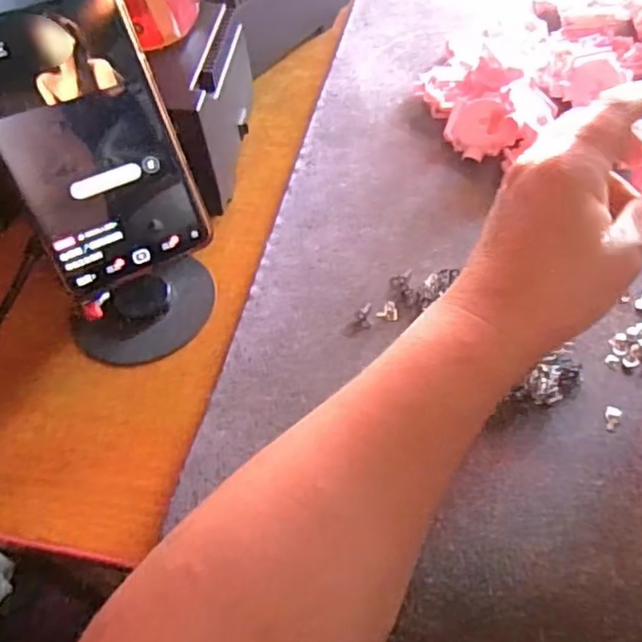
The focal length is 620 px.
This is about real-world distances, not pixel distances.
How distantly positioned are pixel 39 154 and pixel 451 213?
243 millimetres

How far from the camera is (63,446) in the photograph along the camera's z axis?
338 millimetres

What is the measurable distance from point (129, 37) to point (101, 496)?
21.9 cm

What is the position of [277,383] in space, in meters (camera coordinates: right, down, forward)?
(-0.022, 0.032, 0.346)

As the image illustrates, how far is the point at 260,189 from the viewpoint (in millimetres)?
434

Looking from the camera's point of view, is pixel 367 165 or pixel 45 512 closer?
pixel 45 512

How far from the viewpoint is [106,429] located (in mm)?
342

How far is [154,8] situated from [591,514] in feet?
1.215

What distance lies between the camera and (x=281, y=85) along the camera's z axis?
506mm

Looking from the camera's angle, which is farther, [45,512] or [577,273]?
[45,512]

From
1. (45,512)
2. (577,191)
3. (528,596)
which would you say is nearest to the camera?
(577,191)

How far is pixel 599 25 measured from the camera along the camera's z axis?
0.485 meters

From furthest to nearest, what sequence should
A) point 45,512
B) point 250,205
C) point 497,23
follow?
1. point 497,23
2. point 250,205
3. point 45,512

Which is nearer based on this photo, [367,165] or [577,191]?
[577,191]

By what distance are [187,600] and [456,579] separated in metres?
0.121

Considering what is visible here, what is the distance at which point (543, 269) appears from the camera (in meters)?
0.249

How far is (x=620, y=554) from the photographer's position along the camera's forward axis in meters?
0.280

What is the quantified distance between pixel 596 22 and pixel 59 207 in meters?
0.454

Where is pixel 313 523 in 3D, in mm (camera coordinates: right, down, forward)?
(-1, 71, 232)

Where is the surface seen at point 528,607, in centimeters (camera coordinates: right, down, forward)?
(9.1, 12.2, 27.4)

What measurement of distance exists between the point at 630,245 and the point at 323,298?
18.0 cm

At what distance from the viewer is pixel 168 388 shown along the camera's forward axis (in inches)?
13.97

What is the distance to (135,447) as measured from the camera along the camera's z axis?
336 millimetres
